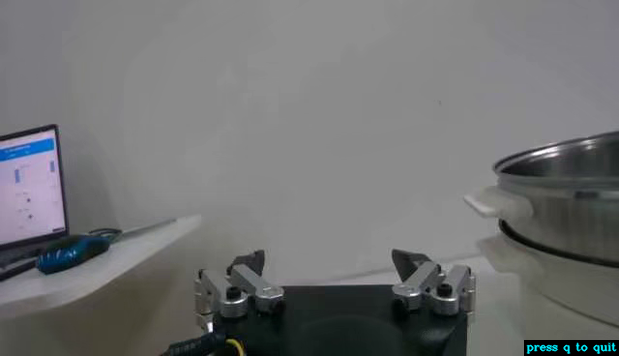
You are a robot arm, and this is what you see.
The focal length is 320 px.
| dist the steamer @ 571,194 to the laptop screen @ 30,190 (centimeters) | 90.6 |
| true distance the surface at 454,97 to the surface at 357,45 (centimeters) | 21.7 |
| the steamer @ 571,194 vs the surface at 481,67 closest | steamer @ 571,194 |
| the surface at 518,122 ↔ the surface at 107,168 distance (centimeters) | 89.7 |
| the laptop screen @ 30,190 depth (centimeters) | 66.4 |
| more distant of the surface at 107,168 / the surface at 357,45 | surface at 107,168 |
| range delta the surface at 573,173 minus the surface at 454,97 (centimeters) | -20.4 |
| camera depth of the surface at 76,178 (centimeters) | 75.8 |
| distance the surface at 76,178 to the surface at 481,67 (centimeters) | 93.1 |
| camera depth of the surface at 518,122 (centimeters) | 61.2 |
